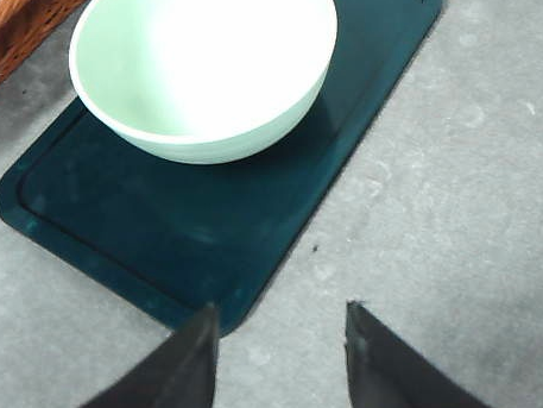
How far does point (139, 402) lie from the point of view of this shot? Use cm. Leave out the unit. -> 8.2
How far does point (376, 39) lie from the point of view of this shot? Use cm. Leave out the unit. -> 32.7
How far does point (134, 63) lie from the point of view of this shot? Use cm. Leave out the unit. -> 29.8
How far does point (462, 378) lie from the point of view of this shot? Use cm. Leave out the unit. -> 23.9
